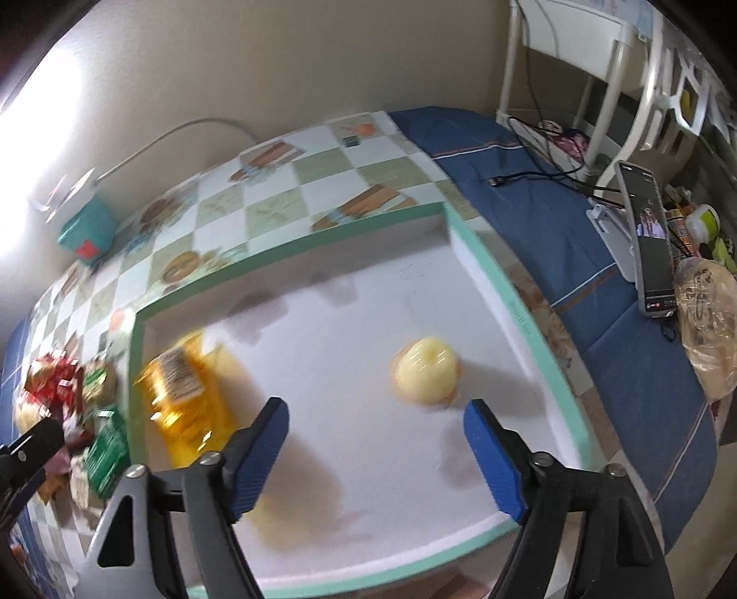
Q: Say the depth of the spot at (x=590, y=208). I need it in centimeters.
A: Around 25.8 cm.
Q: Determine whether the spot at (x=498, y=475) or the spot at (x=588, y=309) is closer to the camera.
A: The spot at (x=498, y=475).
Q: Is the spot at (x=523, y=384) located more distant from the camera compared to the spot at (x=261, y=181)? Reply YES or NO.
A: NO.
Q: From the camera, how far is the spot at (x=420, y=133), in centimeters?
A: Around 32.5 cm.
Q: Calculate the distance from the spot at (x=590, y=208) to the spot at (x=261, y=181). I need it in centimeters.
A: Around 41.1 cm.
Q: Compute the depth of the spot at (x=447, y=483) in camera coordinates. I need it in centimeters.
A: Around 14.9 cm.
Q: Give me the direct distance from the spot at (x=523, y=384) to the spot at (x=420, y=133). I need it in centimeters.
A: Around 34.4 cm.
